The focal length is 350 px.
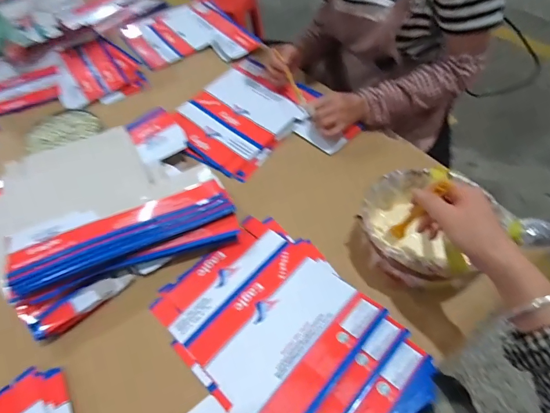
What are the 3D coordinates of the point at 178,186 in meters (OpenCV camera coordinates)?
(-0.180, -0.037, 0.655)

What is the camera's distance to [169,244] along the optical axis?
24.14 inches

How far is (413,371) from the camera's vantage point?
0.461 m

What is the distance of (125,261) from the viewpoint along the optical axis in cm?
59.3

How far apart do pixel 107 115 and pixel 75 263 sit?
1.542ft

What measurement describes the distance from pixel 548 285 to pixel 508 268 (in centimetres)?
3.6

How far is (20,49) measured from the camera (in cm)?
97.2

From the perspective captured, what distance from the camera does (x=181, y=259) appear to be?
612 mm

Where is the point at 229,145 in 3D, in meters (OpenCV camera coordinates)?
(-0.099, -0.134, 0.764)

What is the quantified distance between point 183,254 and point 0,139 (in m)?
0.590

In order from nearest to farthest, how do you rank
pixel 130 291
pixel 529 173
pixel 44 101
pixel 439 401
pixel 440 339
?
1. pixel 439 401
2. pixel 440 339
3. pixel 130 291
4. pixel 44 101
5. pixel 529 173

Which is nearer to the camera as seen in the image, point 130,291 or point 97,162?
point 130,291

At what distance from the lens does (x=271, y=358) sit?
49.9cm

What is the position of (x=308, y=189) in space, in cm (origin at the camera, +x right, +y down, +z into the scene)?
(8.1, -4.0, 84.9)

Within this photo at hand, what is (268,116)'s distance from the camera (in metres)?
0.800

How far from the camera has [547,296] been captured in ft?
1.131

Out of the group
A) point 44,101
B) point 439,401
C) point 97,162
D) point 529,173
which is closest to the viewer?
point 439,401

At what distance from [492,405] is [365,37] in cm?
113.9

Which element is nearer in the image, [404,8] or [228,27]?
[404,8]

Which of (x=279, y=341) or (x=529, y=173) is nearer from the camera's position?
(x=279, y=341)

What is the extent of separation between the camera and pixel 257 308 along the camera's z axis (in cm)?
54.8

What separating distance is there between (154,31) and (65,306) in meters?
0.883

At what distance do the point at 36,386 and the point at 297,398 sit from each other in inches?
14.71
